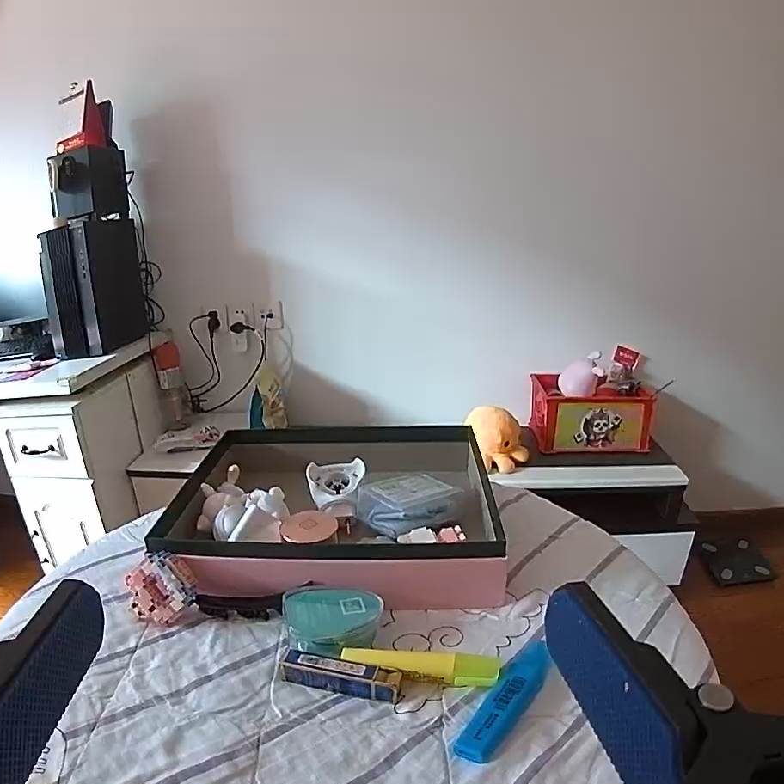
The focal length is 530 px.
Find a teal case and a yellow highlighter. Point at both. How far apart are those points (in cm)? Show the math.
Teal case: pixel (333, 615), depth ≈ 34.9 cm
Yellow highlighter: pixel (421, 665), depth ≈ 31.0 cm
Gap across the image ≈ 6.0 cm
Depth gap = 34.9 − 31.0 = 3.9 cm
Distance = √(gap across the image² + depth gap²) = √(6.0² + 3.9²) = 7.2 cm
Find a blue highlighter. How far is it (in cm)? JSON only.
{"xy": [503, 701], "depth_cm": 27.5}
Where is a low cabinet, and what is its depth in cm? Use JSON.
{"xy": [606, 485], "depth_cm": 115.1}
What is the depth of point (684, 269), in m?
1.25
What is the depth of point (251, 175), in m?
1.41
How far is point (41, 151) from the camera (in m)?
1.47
